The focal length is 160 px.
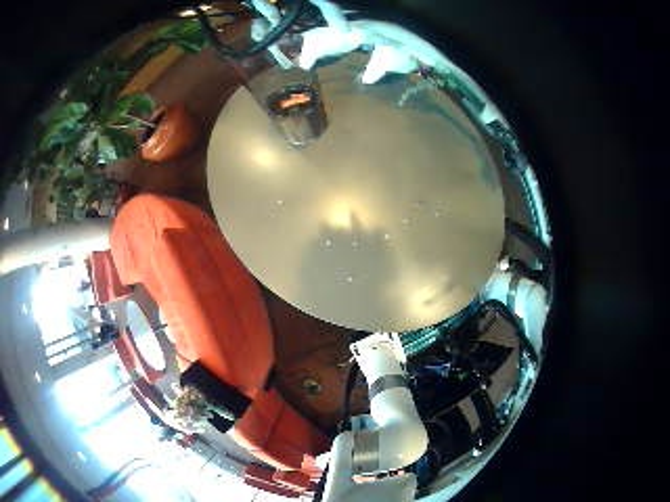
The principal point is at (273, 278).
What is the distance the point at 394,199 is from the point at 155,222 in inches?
55.03

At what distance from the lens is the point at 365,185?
25.6 cm

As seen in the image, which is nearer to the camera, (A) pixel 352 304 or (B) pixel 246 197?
(A) pixel 352 304

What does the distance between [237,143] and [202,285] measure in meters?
0.60

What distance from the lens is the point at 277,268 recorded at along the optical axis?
359mm

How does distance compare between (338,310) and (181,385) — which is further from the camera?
(181,385)

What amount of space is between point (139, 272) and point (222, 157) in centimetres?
149.5

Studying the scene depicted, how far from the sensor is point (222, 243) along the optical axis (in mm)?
982

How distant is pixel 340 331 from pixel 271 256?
3.007 ft

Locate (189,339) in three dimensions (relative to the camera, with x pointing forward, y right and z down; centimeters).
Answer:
(73.7, -44.4, 32.9)

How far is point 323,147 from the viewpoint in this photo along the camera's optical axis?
0.867ft

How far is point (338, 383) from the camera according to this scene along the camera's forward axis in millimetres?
1097

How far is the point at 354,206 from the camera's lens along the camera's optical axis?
273 mm

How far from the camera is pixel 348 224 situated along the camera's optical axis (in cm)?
28.6

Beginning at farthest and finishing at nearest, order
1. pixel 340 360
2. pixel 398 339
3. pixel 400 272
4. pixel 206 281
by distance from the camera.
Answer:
pixel 340 360
pixel 206 281
pixel 398 339
pixel 400 272

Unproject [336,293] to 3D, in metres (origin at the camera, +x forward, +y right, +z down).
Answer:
(0.322, 0.135, 0.034)

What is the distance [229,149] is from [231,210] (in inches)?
7.09

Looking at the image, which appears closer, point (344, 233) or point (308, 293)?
point (344, 233)

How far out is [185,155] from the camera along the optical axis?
1181 mm

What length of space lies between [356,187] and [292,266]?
0.22 m

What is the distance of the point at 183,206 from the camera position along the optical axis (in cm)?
104.3

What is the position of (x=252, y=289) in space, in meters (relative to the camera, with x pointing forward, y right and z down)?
(1.055, -0.143, 0.079)

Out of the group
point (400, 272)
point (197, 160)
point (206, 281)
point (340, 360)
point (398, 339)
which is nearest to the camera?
point (400, 272)
